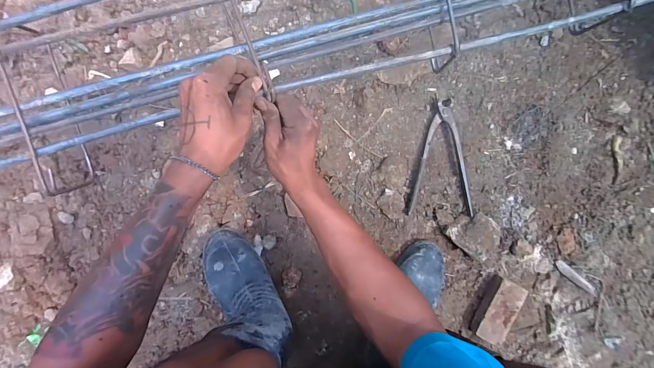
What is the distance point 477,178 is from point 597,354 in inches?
16.79

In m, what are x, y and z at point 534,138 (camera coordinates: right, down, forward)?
(0.394, -0.086, 0.638)

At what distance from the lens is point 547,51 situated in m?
0.631

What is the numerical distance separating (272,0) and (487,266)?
0.637 meters

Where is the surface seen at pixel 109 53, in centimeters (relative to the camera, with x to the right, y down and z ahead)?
(-38.6, -23.1, 59.7)

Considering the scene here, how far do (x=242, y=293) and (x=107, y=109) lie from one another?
0.341 metres

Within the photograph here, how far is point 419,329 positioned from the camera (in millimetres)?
354

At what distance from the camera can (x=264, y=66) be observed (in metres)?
0.369

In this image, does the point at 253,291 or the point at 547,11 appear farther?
the point at 547,11

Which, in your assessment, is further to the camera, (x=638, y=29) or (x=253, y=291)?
(x=638, y=29)

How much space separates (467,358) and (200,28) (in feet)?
2.059

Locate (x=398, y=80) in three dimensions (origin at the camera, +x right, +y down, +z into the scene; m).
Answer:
(0.128, -0.184, 0.598)

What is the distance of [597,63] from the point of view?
63.4 cm

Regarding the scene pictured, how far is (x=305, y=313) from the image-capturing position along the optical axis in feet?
2.071

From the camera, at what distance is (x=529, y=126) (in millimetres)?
638

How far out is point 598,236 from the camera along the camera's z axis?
2.170 feet

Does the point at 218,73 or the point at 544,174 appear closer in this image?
the point at 218,73

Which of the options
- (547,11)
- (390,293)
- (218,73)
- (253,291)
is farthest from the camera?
(547,11)

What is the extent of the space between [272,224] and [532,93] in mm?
551

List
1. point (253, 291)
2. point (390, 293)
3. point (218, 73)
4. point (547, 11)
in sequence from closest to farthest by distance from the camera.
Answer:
1. point (218, 73)
2. point (390, 293)
3. point (253, 291)
4. point (547, 11)

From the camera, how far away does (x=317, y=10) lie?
1.952 ft

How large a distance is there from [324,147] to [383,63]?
0.803ft

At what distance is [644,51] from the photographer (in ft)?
2.104
